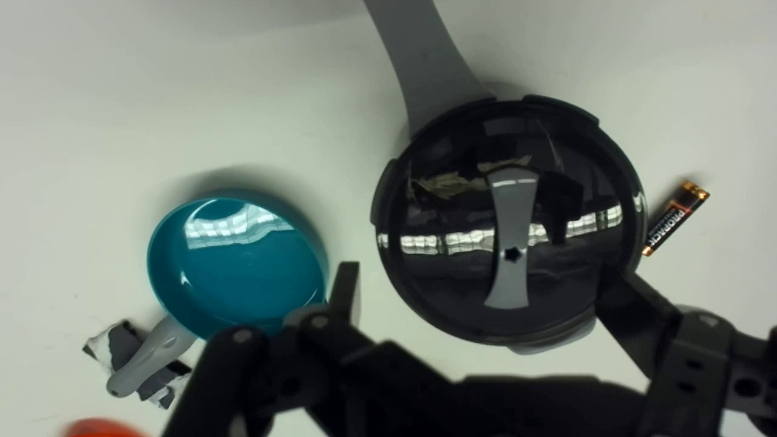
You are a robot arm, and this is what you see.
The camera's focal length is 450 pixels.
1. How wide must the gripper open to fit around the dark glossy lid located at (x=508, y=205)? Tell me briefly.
Just about 11.4 centimetres.
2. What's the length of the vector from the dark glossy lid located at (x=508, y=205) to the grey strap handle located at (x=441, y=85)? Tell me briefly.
Somewhere around 5.4 centimetres.
